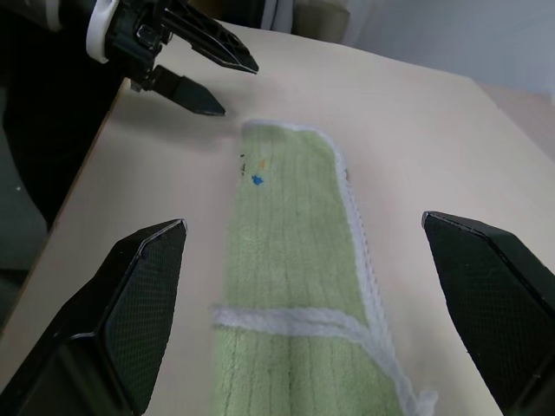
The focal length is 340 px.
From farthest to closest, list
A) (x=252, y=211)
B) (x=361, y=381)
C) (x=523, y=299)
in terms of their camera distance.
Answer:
(x=252, y=211), (x=361, y=381), (x=523, y=299)

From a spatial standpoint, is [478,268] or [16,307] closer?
[478,268]

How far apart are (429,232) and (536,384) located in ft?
0.148

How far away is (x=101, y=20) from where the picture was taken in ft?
0.738

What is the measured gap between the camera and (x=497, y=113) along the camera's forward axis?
55.8cm

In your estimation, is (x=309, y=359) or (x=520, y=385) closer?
(x=520, y=385)

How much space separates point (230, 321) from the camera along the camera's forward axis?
20.5 centimetres

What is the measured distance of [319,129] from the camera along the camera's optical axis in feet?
1.240

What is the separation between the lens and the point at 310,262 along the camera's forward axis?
0.241 meters

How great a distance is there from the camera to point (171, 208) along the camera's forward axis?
259 millimetres

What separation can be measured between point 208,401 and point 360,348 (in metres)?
0.091

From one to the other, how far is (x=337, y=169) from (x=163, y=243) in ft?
0.883

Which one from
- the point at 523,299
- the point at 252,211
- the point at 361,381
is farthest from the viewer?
the point at 252,211

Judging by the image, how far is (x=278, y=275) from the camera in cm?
23.0

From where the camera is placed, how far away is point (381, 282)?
9.65 inches

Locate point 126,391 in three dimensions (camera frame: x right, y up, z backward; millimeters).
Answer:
(-27, -34, -62)

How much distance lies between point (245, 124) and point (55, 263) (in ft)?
0.706

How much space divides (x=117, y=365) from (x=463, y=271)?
77mm

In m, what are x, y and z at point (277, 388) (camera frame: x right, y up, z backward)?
(0.002, -0.096, -0.179)

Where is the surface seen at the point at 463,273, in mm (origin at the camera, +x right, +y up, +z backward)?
(46, -16, -81)

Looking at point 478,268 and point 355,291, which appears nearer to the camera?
point 478,268

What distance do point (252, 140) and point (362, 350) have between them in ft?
0.709

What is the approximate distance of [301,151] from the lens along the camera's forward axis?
0.340 meters
